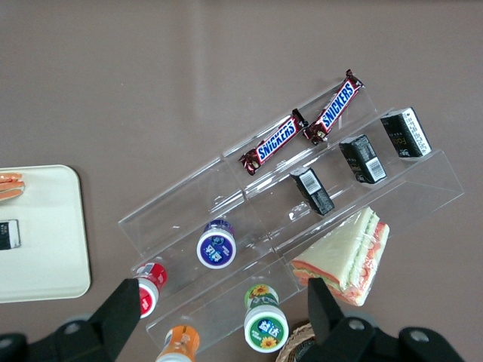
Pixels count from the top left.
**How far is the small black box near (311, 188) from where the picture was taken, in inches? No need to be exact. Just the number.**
17

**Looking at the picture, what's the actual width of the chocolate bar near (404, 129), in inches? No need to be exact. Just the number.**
2

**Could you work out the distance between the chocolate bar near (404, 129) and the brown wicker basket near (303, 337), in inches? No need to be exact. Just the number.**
16

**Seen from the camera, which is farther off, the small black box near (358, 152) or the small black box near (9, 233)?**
small black box near (9, 233)

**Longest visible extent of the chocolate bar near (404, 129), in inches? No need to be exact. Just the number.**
3

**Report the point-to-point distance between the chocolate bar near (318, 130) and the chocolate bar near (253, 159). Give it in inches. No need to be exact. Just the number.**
5

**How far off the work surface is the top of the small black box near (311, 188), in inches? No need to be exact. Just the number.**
6

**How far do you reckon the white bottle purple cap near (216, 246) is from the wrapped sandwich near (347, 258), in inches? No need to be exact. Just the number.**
7

